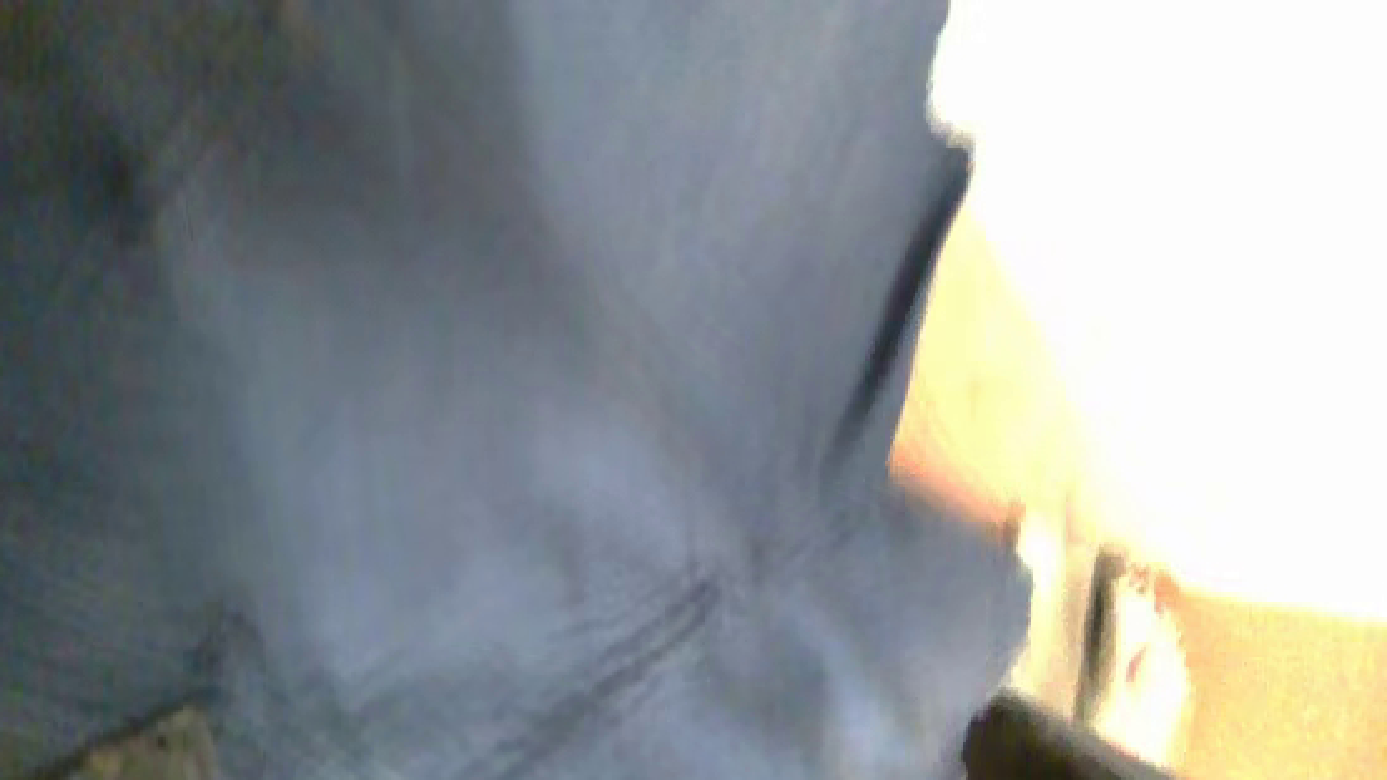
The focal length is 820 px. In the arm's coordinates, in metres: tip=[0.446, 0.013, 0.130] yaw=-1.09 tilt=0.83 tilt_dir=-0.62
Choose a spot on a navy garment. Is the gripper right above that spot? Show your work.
Navy garment: at (352, 322)
Where the gripper would land: (175, 540)
Error right in the picture ≈ 0.047 m
Error up in the picture ≈ 0.053 m
Picture right, in the arm's axes = (cos(yaw), sin(yaw)) = (cos(-1.09), sin(-1.09)) = (0.462, -0.887)
Picture up, in the arm's axes = (-sin(yaw), cos(yaw)) = (0.887, 0.462)
Move = error right × picture right + error up × picture up = 0.047 × (0.462, -0.887) + 0.053 × (0.887, 0.462) = (0.069, -0.017) m
New position = tip + move = (0.446, 0.013) + (0.069, -0.017) = (0.515, -0.004) m
Distance to move = √(0.069² + (-0.017)²) = 0.071 m
Lined up (within 0.02 m)? 0.071 ≥ 0.02, so no
